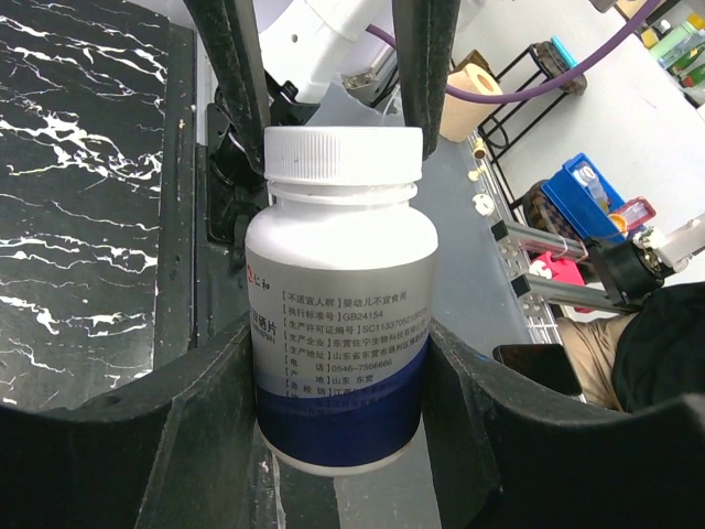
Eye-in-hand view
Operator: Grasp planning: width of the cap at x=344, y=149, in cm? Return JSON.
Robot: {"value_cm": 1.2}
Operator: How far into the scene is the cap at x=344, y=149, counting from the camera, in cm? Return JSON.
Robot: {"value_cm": 9.0}
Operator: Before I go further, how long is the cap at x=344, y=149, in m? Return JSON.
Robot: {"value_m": 0.036}
